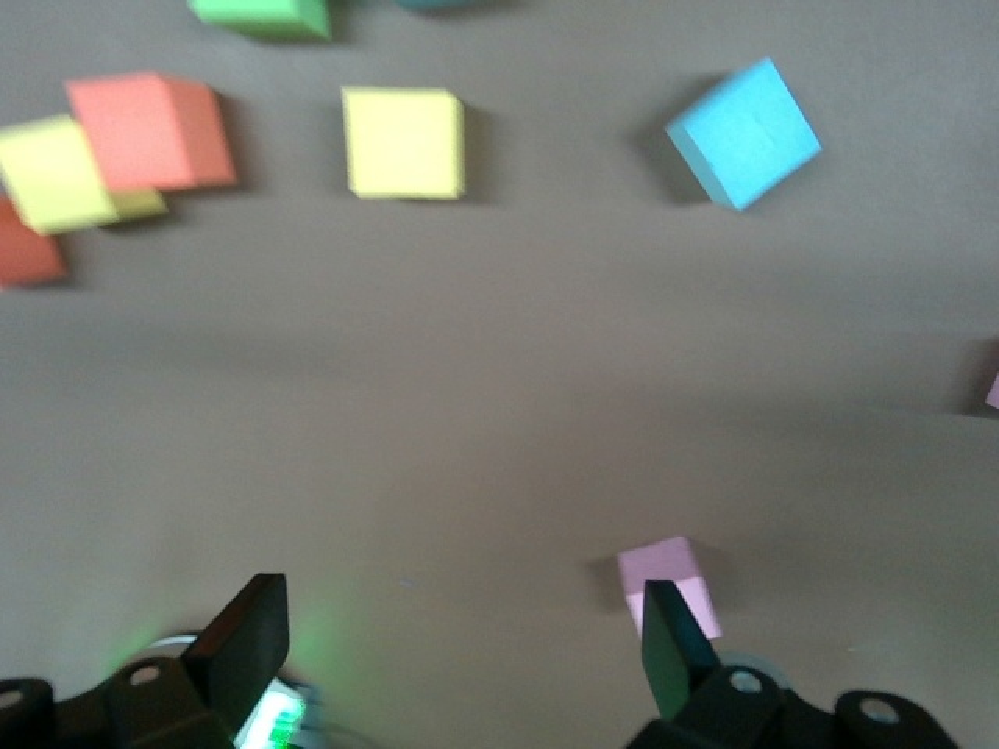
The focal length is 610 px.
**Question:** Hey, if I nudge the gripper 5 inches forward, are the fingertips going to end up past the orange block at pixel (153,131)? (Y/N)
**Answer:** N

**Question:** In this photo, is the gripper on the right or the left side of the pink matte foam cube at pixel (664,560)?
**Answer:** Left

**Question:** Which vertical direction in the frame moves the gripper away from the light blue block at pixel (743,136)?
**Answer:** Down

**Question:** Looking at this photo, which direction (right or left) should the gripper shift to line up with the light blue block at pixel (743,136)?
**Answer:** Right

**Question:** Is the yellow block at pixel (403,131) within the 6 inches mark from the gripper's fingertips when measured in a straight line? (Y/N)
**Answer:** N

